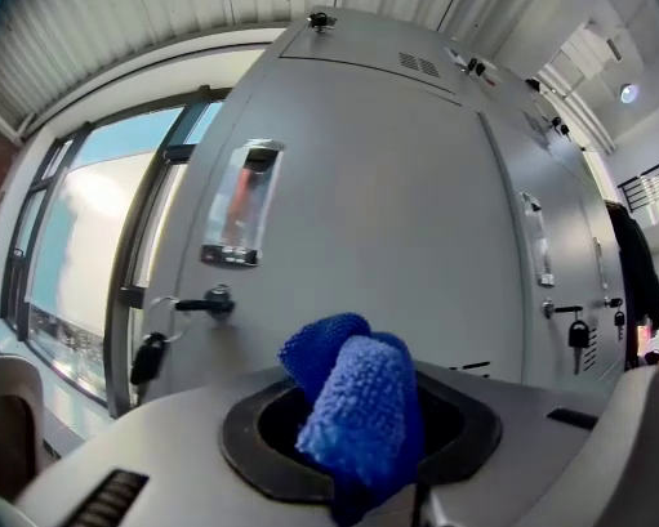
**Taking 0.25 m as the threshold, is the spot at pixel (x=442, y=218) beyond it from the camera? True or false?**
false

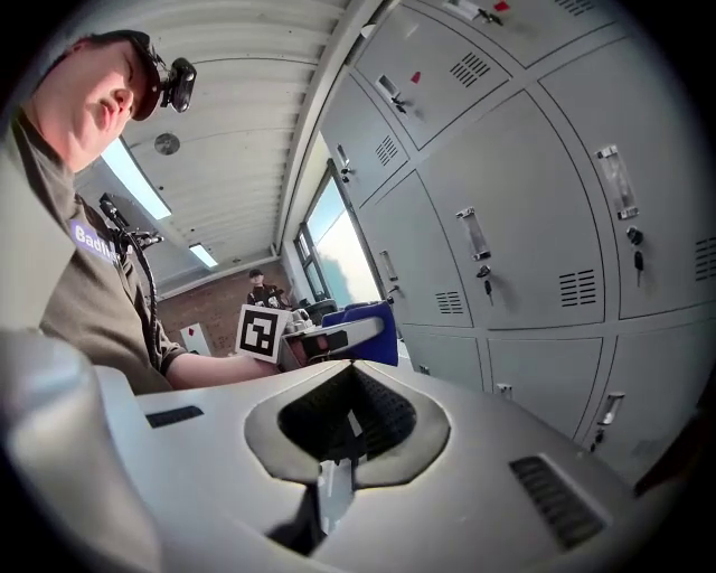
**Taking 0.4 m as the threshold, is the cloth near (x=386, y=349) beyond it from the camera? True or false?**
false

